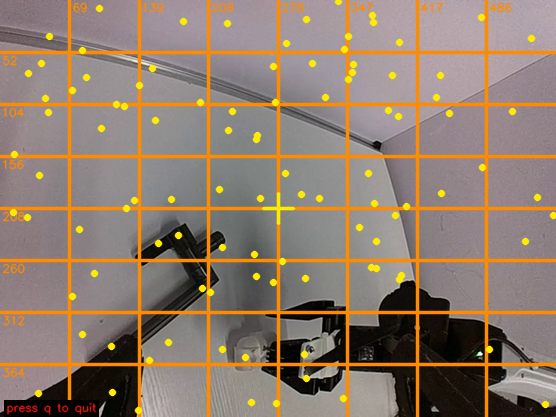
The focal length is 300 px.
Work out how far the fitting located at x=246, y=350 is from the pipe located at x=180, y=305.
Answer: 10.1 centimeters
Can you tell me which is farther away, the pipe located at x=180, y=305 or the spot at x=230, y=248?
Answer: The spot at x=230, y=248
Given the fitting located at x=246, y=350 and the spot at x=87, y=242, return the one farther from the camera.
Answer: The fitting located at x=246, y=350
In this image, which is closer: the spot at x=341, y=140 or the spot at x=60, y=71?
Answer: The spot at x=60, y=71
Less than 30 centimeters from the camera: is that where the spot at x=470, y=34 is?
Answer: No
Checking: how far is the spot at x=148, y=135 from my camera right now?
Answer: 38.7 centimeters
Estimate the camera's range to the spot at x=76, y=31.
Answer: 34.8 centimeters
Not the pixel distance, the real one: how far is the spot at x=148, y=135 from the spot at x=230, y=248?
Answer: 19.8 centimeters
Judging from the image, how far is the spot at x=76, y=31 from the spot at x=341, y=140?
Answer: 63.2 centimeters
